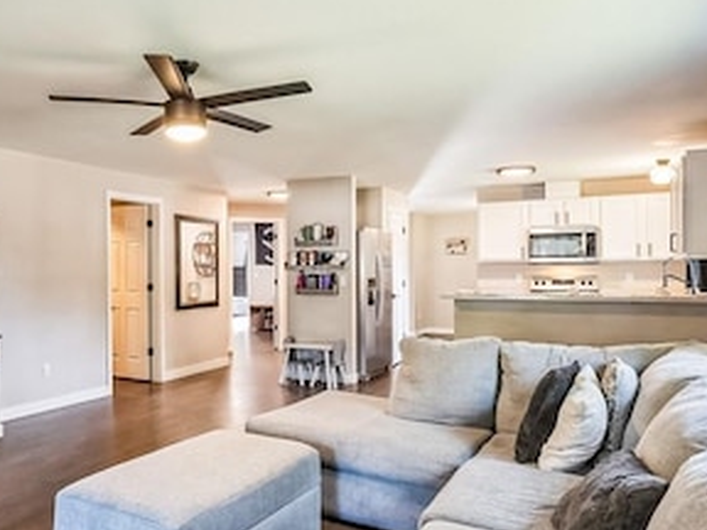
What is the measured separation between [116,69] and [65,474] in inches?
99.1

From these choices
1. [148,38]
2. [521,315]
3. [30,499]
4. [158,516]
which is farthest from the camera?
[521,315]

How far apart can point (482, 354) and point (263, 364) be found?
527cm

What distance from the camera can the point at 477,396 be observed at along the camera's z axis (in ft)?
11.1

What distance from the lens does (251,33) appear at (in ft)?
9.01

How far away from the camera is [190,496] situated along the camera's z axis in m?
2.20

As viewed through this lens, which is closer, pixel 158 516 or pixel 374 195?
pixel 158 516

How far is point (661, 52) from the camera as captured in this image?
10.8ft

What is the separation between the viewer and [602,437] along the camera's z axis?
2755 millimetres

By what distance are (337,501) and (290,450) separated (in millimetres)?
563

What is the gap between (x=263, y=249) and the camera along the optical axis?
46.1 ft

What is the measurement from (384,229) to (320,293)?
1.30 metres

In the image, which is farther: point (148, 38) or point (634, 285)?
point (634, 285)

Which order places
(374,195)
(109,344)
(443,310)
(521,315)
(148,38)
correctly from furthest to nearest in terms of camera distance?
(443,310)
(374,195)
(109,344)
(521,315)
(148,38)

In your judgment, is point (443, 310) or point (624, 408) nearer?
point (624, 408)

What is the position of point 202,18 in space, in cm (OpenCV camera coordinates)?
(-66, -104, 256)

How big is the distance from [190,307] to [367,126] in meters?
3.81

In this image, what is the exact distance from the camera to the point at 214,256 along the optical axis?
7.86m

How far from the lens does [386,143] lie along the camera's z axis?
526 cm

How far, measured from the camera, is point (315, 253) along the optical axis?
692 cm

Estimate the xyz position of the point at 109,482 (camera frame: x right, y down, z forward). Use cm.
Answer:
(-96, 85, 227)

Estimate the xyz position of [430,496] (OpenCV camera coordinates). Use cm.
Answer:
(34, 110, 296)

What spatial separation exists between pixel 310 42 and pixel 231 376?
5.15m
